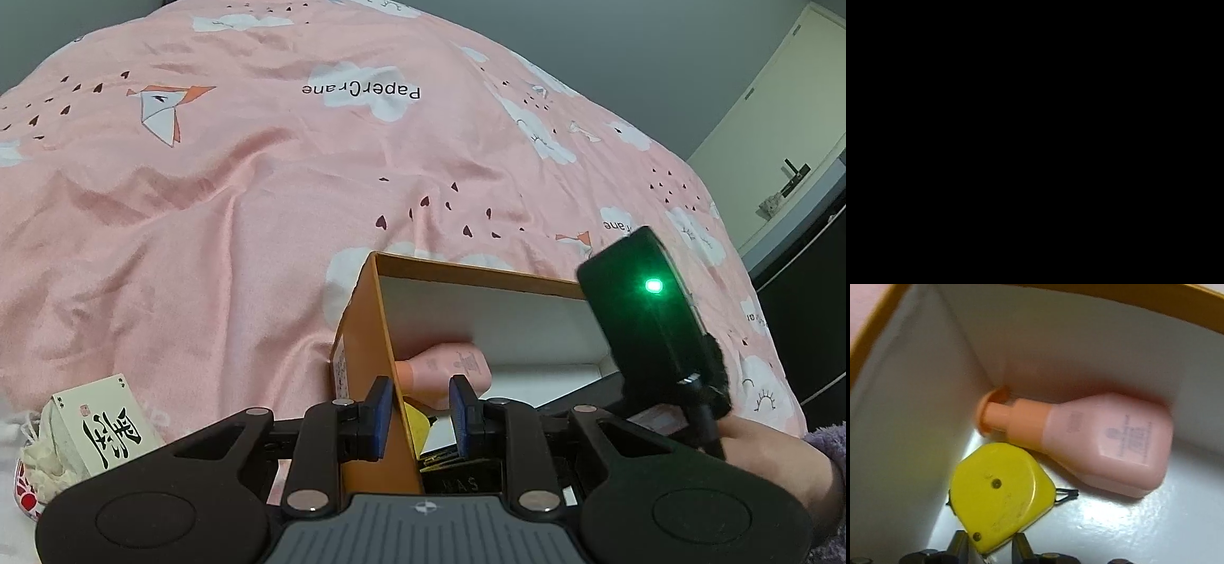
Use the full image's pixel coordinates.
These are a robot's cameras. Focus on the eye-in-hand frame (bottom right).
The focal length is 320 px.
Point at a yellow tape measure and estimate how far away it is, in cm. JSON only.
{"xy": [1001, 493], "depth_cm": 16.6}
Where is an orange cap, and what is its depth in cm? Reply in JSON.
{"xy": [1029, 422], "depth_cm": 16.1}
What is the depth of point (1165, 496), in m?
0.159
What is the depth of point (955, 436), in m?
0.177
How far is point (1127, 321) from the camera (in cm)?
9.4
